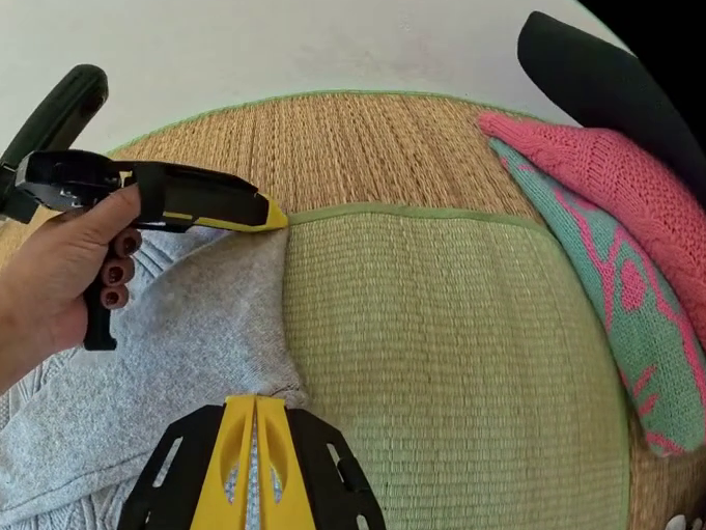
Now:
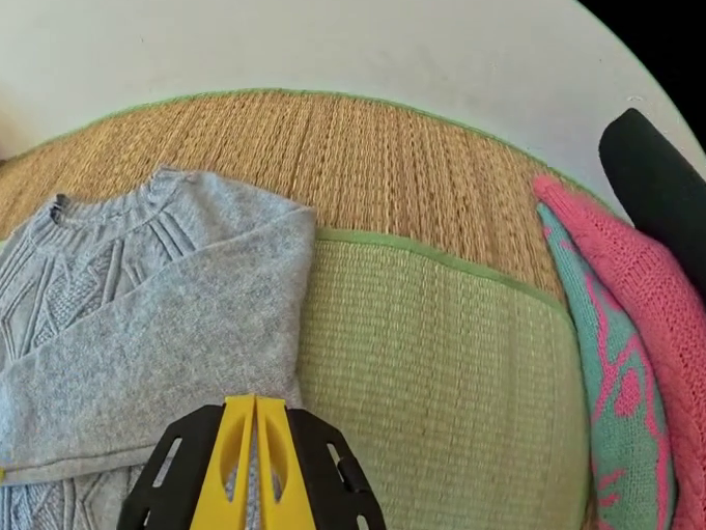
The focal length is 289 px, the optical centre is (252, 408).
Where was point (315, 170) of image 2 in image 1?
[268, 169]
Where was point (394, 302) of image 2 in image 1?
[366, 261]
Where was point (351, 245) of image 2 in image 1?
[314, 223]
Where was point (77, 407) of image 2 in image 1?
[88, 424]
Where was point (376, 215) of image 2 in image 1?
[332, 191]
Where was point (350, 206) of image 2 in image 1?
[307, 190]
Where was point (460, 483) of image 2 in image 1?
[483, 423]
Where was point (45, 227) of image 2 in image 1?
hidden
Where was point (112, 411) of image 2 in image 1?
[122, 420]
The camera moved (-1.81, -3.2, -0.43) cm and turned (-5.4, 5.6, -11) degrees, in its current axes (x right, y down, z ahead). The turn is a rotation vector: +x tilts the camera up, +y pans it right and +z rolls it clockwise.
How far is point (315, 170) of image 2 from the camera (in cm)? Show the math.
Same point in image 1: (268, 169)
Lens distortion: too large to triangulate
Depth by eye ≈ 22.3 cm
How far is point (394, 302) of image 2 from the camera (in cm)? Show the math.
Same point in image 1: (366, 261)
Lens distortion: too large to triangulate
Depth by eye ≈ 19.6 cm
